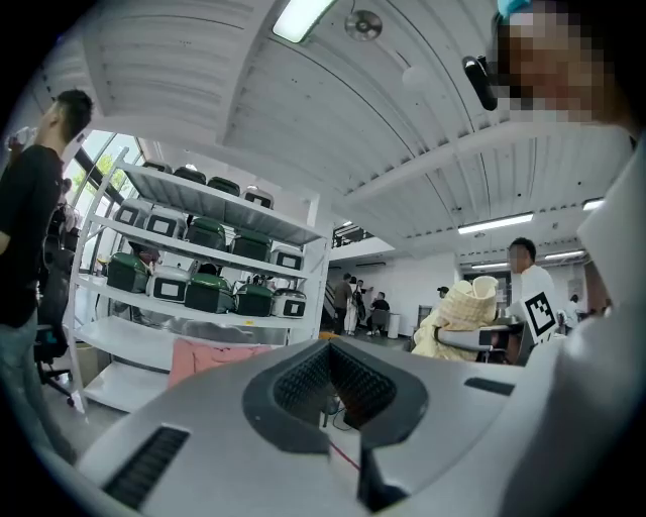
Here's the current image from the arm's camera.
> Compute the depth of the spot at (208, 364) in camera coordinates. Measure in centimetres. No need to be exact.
around 66 centimeters
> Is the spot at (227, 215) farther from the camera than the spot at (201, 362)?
yes
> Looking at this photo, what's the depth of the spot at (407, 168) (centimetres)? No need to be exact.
around 153 centimeters
